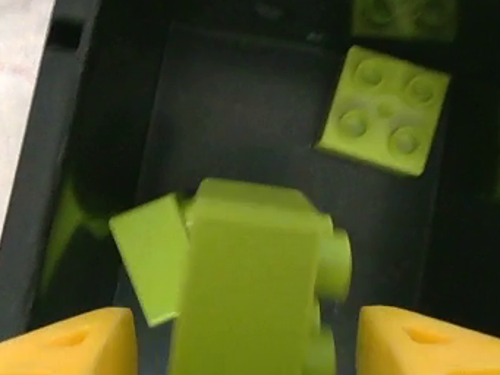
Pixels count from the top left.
Operator: Is the black bin at (60,194) to your left, gripper-wise? Yes or no?
Robot: Yes
